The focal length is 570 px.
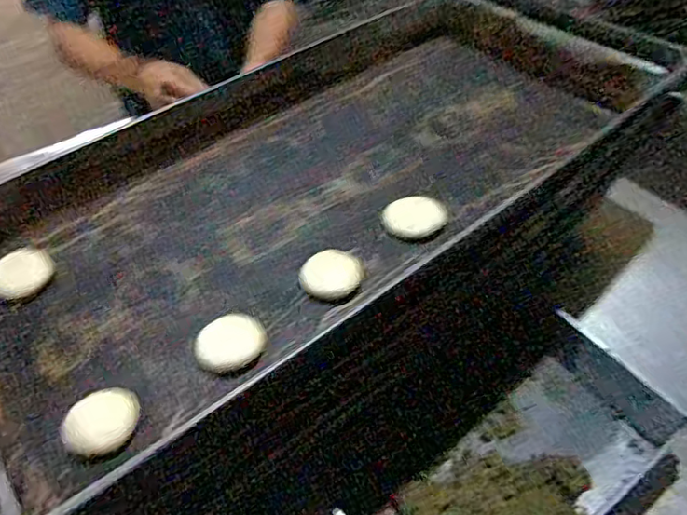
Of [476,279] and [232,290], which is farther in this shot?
[476,279]

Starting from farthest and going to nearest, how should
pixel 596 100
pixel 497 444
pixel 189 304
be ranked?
pixel 596 100, pixel 497 444, pixel 189 304

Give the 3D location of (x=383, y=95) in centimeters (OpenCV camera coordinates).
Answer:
(5.4, -22.3, 79.0)

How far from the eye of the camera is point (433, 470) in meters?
0.658

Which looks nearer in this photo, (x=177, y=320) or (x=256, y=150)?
(x=177, y=320)

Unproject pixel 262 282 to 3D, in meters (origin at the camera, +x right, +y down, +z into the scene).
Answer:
(-0.083, 0.026, 0.578)

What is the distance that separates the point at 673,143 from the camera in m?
0.853

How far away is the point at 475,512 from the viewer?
0.607 m

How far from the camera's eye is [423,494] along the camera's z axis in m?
0.626

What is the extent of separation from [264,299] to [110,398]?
0.171m

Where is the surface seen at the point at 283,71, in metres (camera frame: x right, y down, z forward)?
(-0.085, -0.261, 0.794)

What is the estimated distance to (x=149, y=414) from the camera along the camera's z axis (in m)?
0.472

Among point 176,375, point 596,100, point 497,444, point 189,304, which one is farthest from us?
point 596,100

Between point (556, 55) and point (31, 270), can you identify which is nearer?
point (31, 270)

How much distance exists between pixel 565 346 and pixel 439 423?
18.2 cm

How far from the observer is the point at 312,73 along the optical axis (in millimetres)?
803

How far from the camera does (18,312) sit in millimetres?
526

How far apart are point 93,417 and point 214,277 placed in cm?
18.2

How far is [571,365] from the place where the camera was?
0.715 m

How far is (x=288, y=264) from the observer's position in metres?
0.595

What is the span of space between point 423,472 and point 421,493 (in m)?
0.031

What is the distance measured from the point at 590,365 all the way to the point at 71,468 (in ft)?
1.892

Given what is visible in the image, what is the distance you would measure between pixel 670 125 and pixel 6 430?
35.03 inches
